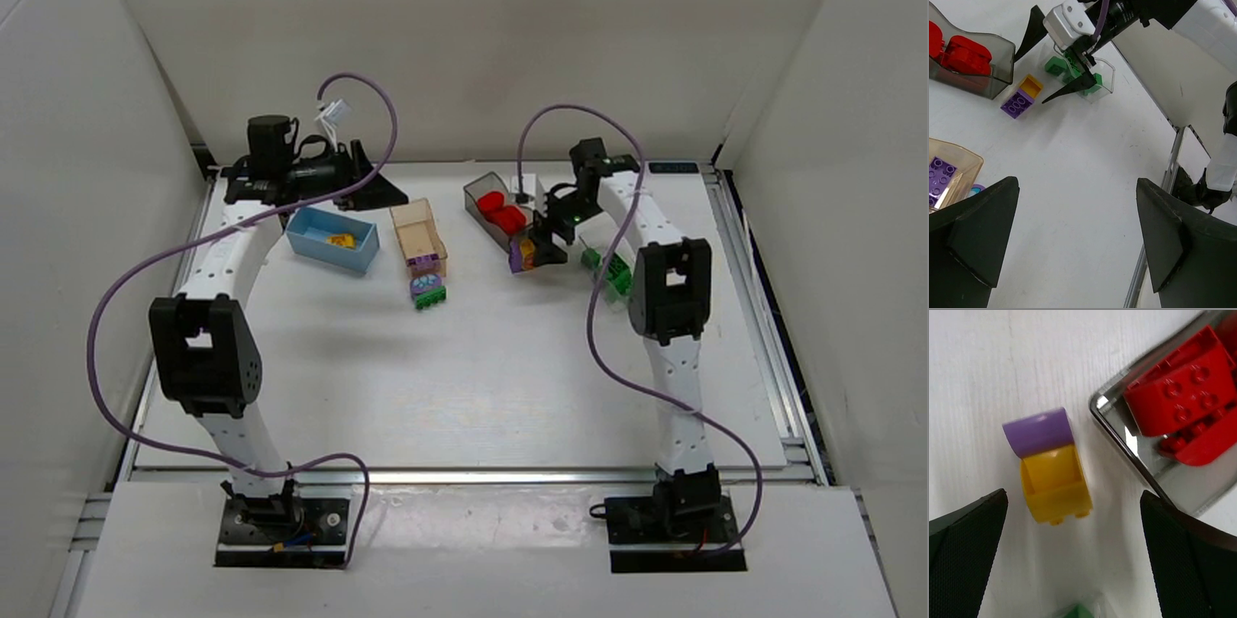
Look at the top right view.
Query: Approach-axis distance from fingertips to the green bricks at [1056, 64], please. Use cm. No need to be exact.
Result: Roughly 38 centimeters ahead of the tips.
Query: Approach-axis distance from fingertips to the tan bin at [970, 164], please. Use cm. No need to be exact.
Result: Roughly 12 centimeters ahead of the tips.
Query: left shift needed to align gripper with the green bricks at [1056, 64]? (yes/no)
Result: Yes.
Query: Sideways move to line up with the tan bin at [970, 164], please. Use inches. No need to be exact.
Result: Close to 6 inches to the left.
